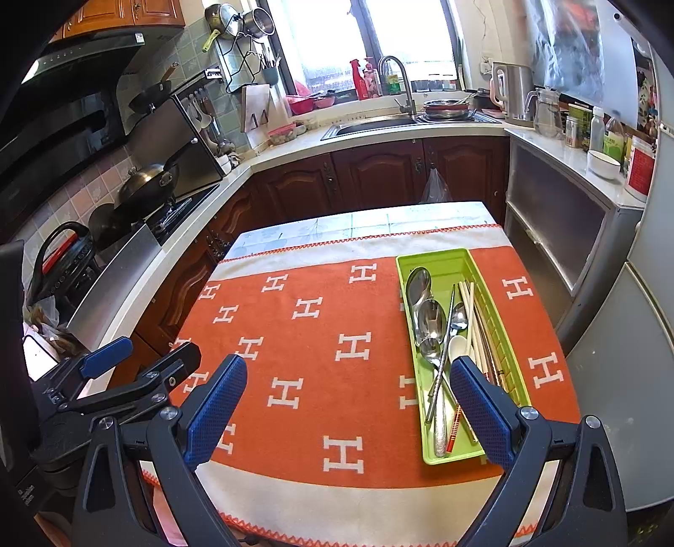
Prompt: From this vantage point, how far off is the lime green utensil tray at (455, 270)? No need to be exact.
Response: About 16 inches.

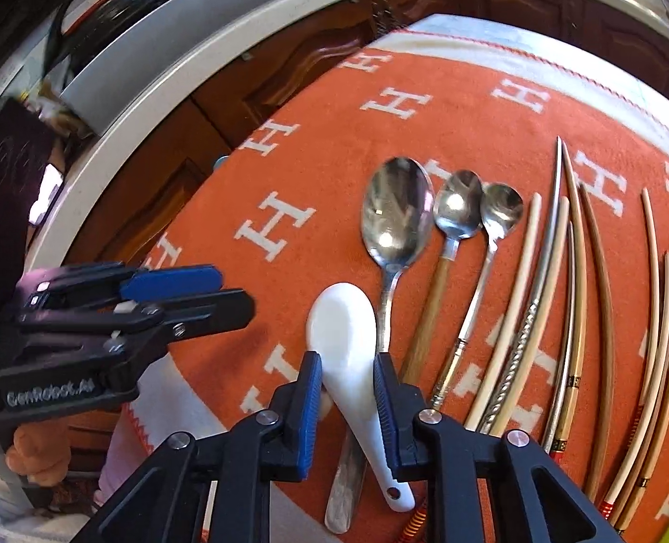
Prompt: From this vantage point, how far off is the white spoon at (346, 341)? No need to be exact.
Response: About 5 inches.

